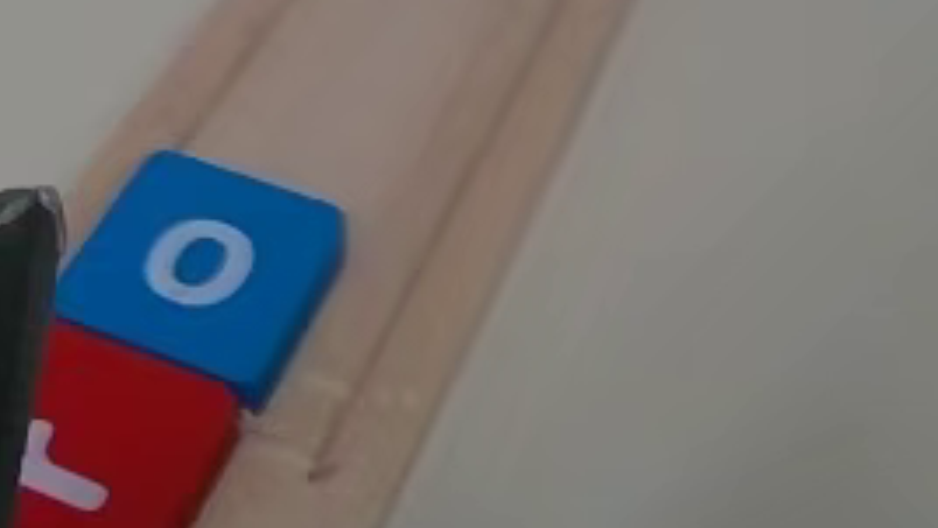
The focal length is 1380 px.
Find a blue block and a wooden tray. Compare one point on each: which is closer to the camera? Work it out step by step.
Blue block: pixel (204, 267), depth ≈ 17.6 cm
Wooden tray: pixel (400, 64), depth ≈ 21.3 cm
Comparison: 17.6 < 21.3
Closer: blue block
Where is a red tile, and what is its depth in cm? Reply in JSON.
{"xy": [134, 431], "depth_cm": 16.0}
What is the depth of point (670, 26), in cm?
22.2
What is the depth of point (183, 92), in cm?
20.7
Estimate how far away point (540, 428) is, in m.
0.172
